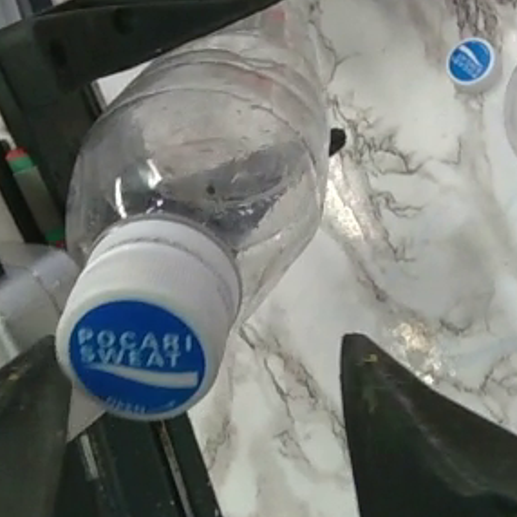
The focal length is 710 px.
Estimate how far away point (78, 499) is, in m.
0.568
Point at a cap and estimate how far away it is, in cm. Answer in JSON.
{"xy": [150, 310], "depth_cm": 11.8}
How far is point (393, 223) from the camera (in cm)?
45.0
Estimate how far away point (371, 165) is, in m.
0.461
